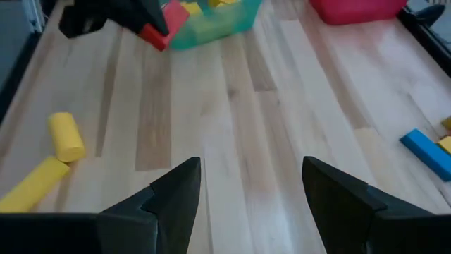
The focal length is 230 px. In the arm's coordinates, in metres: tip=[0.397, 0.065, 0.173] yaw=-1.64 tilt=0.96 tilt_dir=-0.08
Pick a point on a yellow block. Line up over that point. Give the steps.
Yellow block: at (35, 186)
Going straight down, the gripper lands at: (234, 234)
Offset right in the picture ≈ -0.226 m
Offset up in the picture ≈ 0.045 m
Picture right, in the arm's axes = (cos(yaw), sin(yaw)) = (cos(-1.64), sin(-1.64)) = (-0.069, -0.998)
Picture up, in the arm's axes = (-sin(yaw), cos(yaw)) = (0.998, -0.069)
Move = offset right × picture right + offset up × picture up = -0.226 × (-0.069, -0.998) + 0.045 × (0.998, -0.069) = (0.061, 0.222) m
Target = tip + move = (0.397, 0.065) + (0.061, 0.222) = (0.458, 0.287) m
Distance to move = √(0.061² + 0.222²) = 0.230 m
Lined up to begin with (within 0.02 m)? 0.230 ≥ 0.02, so no
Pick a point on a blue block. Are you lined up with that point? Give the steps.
Blue block: at (434, 157)
Going straight down, the gripper lands at: (234, 234)
Offset right in the picture ≈ 0.268 m
Offset up in the picture ≈ 0.093 m
Picture right, in the arm's axes = (cos(yaw), sin(yaw)) = (cos(-1.64), sin(-1.64)) = (-0.069, -0.998)
Picture up, in the arm's axes = (-sin(yaw), cos(yaw)) = (0.998, -0.069)
Move = offset right × picture right + offset up × picture up = 0.268 × (-0.069, -0.998) + 0.093 × (0.998, -0.069) = (0.074, -0.274) m
Target = tip + move = (0.397, 0.065) + (0.074, -0.274) = (0.471, -0.209) m
Distance to move = √(0.074² + (-0.274)²) = 0.284 m
Lined up (within 0.02 m)? 0.284 ≥ 0.02, so no
